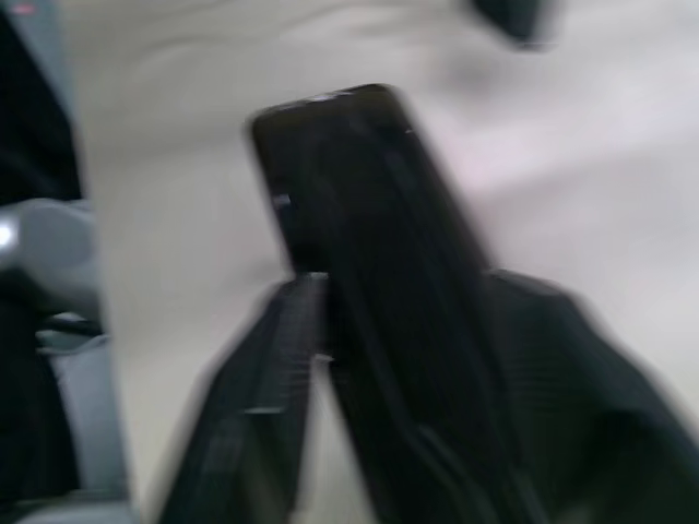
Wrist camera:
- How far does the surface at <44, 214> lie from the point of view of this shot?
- The camera is separated from the surface at <44, 214> by 0.392 m.
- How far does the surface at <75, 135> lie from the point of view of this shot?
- The camera is separated from the surface at <75, 135> by 0.247 m.
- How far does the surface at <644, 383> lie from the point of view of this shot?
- The camera is separated from the surface at <644, 383> by 0.065 m.
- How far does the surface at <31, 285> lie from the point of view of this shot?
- The camera is separated from the surface at <31, 285> by 0.363 m.
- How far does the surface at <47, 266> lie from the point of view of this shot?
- The camera is separated from the surface at <47, 266> by 0.375 m.
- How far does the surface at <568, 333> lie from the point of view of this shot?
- The camera is separated from the surface at <568, 333> by 0.069 m.
